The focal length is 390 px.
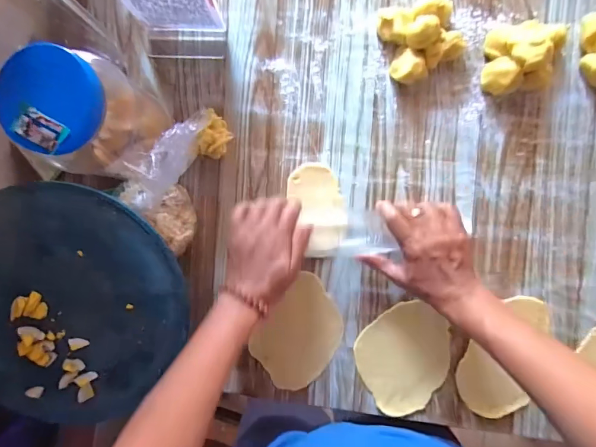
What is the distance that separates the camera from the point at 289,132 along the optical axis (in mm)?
517

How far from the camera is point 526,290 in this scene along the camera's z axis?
0.54m

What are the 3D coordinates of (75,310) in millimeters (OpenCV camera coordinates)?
(-274, 108, 453)

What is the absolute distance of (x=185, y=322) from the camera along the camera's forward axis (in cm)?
47.1

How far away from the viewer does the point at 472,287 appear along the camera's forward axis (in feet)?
1.46

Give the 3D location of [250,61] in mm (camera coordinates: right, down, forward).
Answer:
(-64, -211, 510)

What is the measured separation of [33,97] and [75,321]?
277 millimetres

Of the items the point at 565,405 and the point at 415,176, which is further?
the point at 415,176

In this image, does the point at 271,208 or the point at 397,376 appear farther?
the point at 397,376

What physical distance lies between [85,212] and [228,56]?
27.0 cm

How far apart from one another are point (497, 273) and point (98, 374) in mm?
523

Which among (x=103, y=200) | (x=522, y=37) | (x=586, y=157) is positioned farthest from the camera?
(x=586, y=157)

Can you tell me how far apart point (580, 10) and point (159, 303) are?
62.3 centimetres

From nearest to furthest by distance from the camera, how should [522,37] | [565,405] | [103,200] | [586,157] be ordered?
[565,405] → [103,200] → [522,37] → [586,157]

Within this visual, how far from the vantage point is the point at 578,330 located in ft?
1.76

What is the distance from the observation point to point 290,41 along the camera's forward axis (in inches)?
20.19

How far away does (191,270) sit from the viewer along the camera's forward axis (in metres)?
0.52

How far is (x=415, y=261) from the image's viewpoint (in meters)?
0.45

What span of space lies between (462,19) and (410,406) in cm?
49.8

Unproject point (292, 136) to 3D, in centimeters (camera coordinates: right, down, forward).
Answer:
(-0.9, -11.4, 51.8)

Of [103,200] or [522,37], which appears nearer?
[103,200]

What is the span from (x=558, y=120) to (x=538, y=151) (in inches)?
1.74

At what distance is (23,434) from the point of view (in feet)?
2.24
